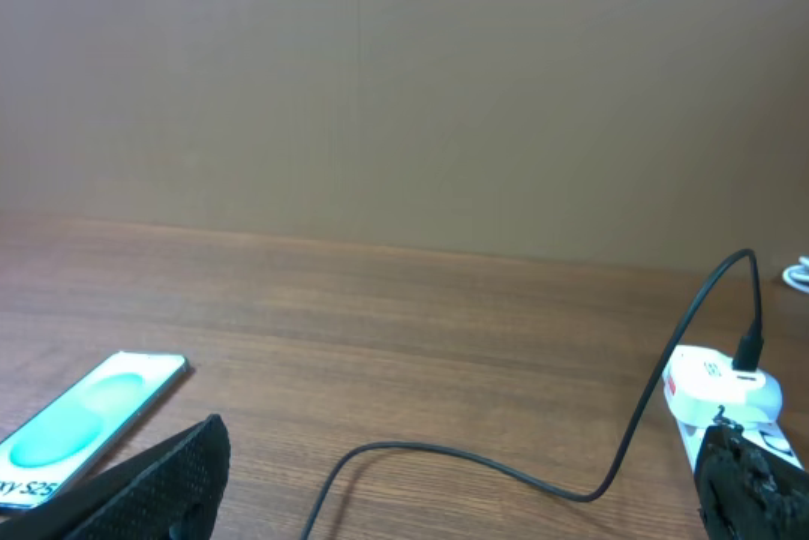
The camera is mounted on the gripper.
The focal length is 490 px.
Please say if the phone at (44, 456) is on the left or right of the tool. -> left
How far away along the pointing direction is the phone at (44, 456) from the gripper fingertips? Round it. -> 0.16 m
